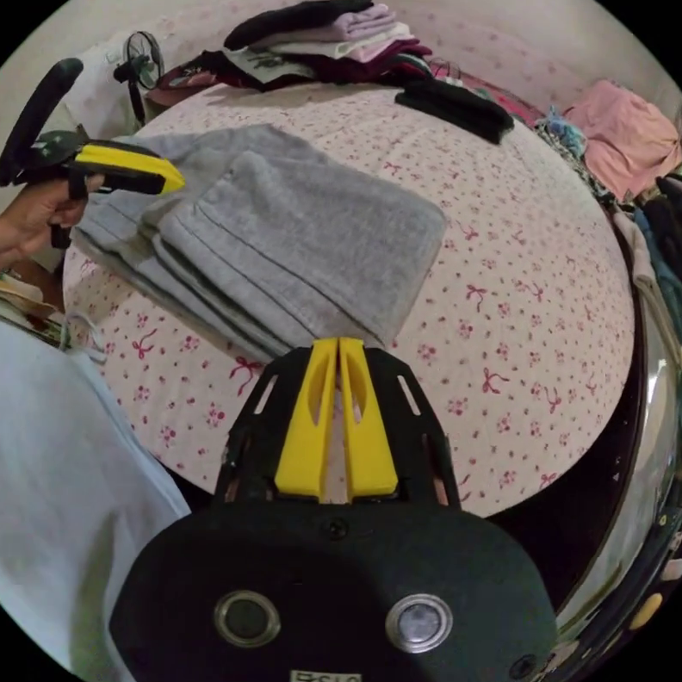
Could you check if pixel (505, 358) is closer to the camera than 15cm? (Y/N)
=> N
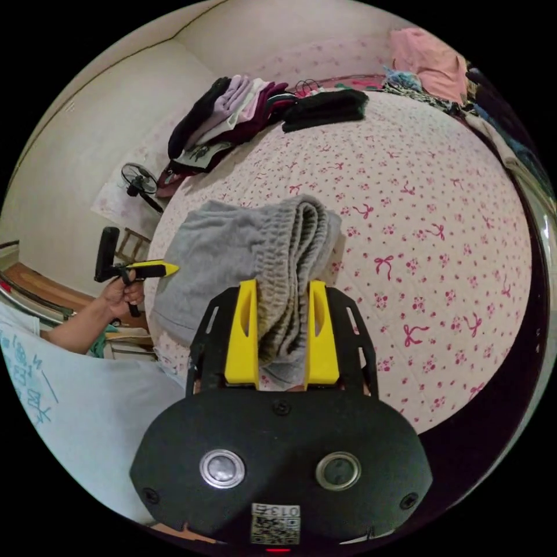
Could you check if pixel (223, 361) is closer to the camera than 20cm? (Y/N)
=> Y
